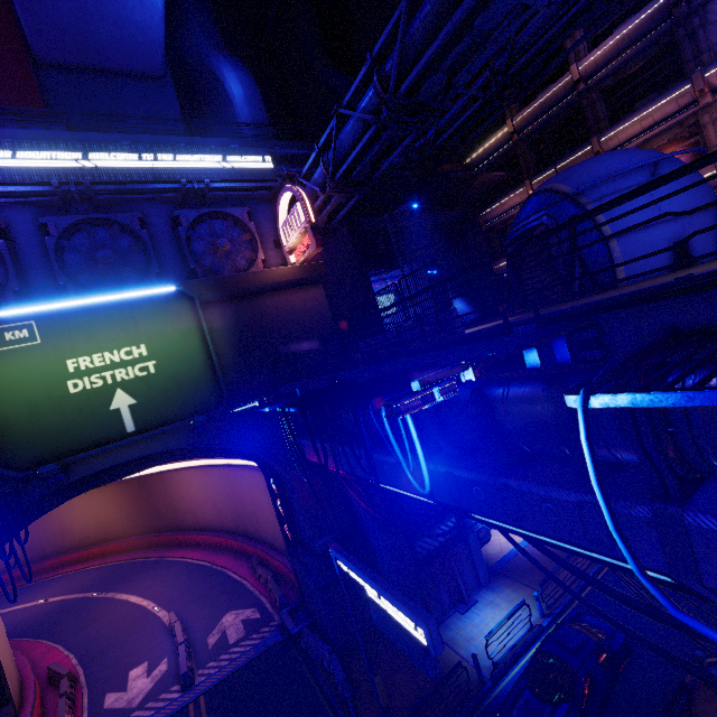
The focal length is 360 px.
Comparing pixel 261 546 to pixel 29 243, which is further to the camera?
pixel 261 546

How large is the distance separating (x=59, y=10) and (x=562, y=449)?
1280 inches

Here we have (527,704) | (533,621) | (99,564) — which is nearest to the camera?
(527,704)

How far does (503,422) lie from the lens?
6566mm

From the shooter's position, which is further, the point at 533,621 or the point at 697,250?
the point at 533,621

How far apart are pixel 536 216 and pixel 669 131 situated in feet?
48.0

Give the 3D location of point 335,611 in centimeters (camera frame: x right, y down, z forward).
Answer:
(-109, 1200, 1703)

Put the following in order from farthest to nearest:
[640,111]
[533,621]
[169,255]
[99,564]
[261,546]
1. [99,564]
2. [261,546]
3. [640,111]
4. [169,255]
5. [533,621]

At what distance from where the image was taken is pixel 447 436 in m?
8.12

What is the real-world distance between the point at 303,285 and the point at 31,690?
26.0 meters

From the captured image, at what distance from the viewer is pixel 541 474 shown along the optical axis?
251 inches

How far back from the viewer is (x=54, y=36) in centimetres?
2139

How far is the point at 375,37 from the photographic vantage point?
31.2 meters

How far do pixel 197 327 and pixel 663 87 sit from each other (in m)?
28.7

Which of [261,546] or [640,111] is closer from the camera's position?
[640,111]

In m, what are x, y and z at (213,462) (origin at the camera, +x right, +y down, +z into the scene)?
(-13.06, 9.33, 32.28)

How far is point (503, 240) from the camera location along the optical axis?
31.4 meters

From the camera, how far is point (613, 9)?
14.5m

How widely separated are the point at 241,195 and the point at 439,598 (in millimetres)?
23477

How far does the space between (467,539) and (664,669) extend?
26.0ft

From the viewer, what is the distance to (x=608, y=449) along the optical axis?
17.0ft

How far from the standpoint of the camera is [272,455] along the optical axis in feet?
55.8

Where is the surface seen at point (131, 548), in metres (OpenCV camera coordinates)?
(-24.66, 20.64, 38.97)
